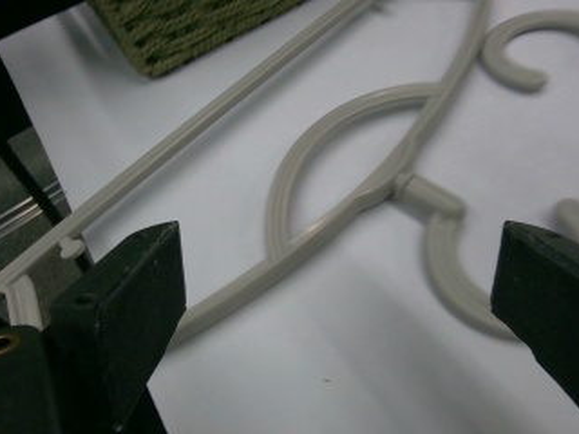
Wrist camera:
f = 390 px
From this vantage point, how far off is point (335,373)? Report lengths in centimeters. 13.4
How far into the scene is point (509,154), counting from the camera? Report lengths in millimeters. 167
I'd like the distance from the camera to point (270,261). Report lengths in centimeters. 15.8
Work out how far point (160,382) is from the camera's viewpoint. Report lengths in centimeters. 14.5
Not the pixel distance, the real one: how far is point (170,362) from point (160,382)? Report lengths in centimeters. 0.8
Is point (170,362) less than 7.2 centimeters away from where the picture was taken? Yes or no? No.
